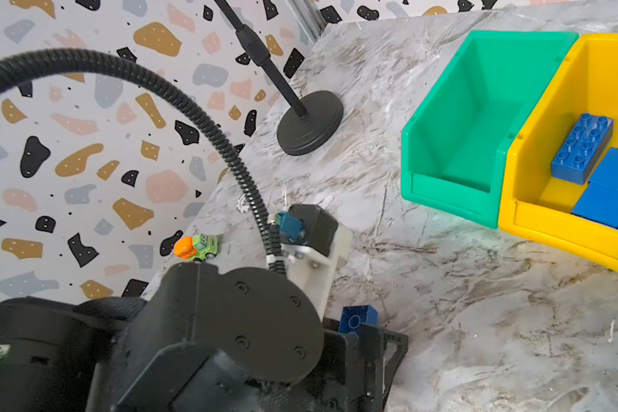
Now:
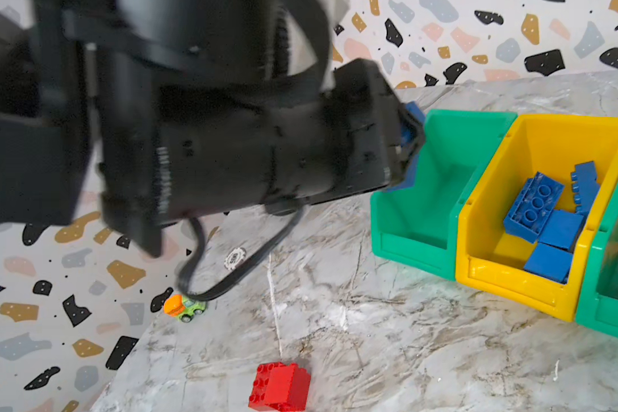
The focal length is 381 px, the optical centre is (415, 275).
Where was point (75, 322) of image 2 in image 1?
[82, 262]
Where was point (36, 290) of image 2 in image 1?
[38, 226]
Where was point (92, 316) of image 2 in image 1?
[99, 257]
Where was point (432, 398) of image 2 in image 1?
[467, 356]
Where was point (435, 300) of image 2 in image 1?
[470, 250]
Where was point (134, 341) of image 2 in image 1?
[144, 284]
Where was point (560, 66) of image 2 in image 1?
out of view
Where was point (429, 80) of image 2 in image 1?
[463, 5]
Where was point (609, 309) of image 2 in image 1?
out of view
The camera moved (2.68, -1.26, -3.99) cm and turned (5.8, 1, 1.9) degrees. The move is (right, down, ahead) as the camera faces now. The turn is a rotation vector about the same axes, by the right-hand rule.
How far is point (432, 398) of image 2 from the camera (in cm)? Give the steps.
Same point in image 1: (467, 356)
Lens distortion: small, but non-square pixels can throw off triangulation
Estimated depth ≈ 37.3 cm
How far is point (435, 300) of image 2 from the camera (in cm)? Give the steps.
Same point in image 1: (470, 250)
Lens distortion: small
With the camera's turn undone = (470, 250) rotated by (-5.8, -1, -1.9) degrees = (463, 287)
Parallax in x = 463 - 435 = 28 px
Pixels from centre = 463 - 415 = 48 px
Depth = (focal length · move right - pixels from centre · move ahead) / parallax = (381 · 2.68 - 48 · (-3.99)) / 28 = (1021.08 - (-191.52)) / 28 = 1212.6 / 28 = 43.3 cm
